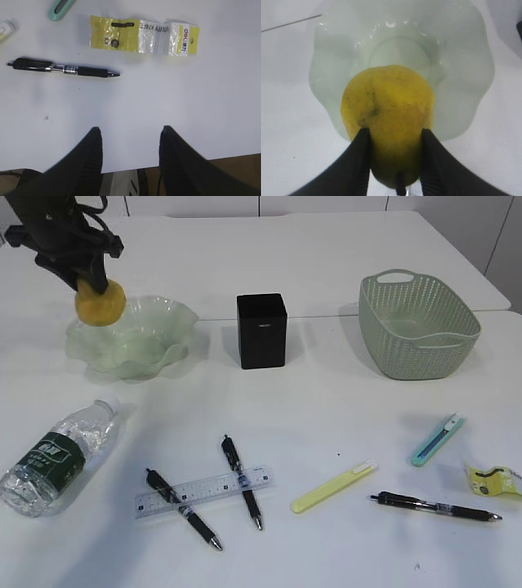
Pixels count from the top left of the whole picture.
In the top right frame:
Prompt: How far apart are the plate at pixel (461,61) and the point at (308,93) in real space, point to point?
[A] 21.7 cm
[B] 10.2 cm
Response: A

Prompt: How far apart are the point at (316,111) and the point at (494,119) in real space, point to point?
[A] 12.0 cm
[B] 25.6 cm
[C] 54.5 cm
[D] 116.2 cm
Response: B

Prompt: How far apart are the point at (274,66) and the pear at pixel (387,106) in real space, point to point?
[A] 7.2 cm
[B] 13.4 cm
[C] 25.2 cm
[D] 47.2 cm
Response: C

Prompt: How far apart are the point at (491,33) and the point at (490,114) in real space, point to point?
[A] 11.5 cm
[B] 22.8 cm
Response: A

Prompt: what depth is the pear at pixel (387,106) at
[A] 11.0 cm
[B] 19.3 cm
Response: A

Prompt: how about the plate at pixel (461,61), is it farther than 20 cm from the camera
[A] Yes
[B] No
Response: A

